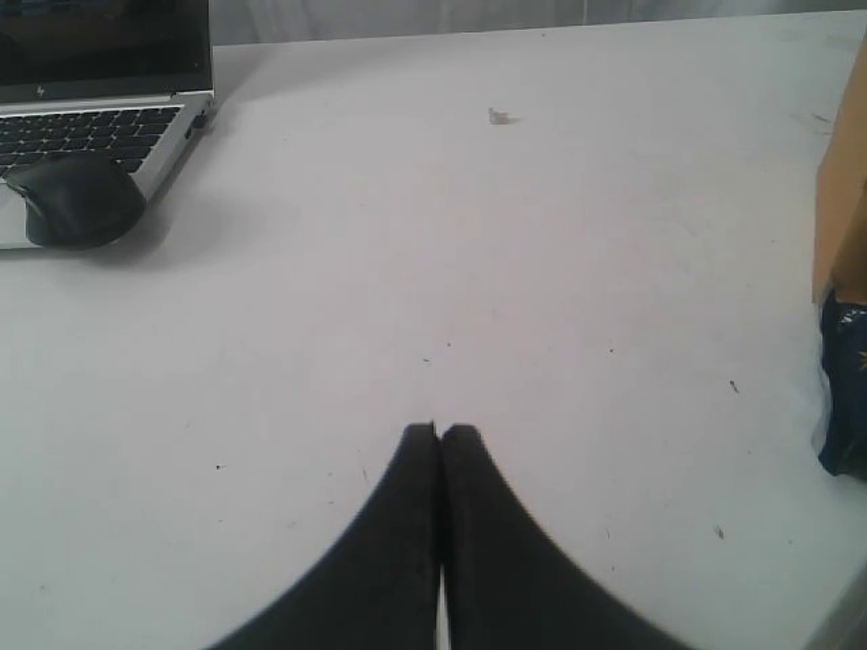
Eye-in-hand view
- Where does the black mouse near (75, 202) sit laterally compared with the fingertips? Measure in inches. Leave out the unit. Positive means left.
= +7.8
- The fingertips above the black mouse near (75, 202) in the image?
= no
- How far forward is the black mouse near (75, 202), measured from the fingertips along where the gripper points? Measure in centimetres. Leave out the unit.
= 26.5
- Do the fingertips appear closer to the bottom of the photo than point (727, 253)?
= yes
